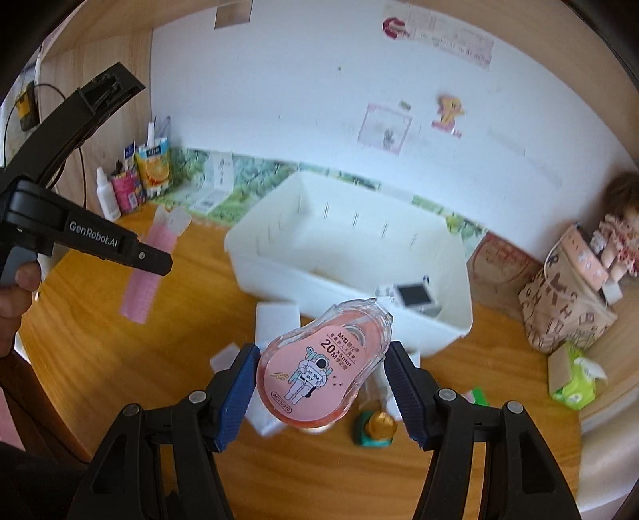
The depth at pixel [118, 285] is 11.9in.
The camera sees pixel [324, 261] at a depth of 15.7in.
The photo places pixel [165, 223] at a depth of 6.7in.
